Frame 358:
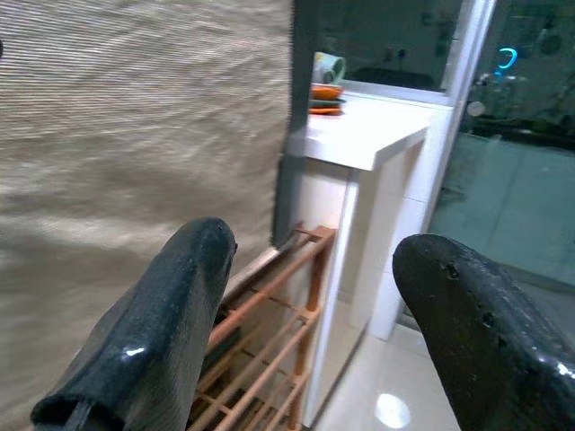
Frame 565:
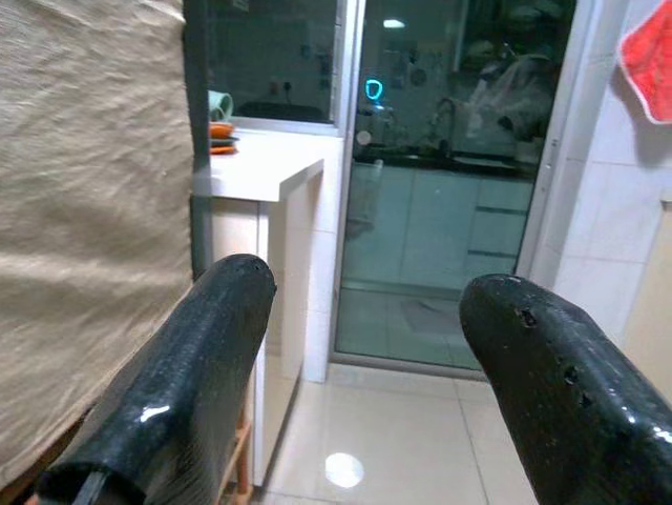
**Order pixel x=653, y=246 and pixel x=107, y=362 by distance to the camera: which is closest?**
pixel x=107, y=362

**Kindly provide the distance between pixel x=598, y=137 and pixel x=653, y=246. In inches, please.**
about 12.4 inches

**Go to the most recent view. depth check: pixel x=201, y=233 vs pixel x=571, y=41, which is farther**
pixel x=571, y=41

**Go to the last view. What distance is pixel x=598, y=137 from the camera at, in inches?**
about 39.3 inches

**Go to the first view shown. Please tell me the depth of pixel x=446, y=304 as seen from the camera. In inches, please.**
about 3.0 inches

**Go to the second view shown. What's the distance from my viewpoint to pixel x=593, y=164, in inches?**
about 40.1 inches

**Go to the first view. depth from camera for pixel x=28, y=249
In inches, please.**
about 8.3 inches

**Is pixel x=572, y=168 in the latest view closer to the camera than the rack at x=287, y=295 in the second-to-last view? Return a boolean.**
false

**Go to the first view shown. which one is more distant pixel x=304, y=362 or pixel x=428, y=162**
pixel x=428, y=162

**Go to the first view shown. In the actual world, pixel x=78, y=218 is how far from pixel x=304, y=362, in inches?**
about 24.8 inches

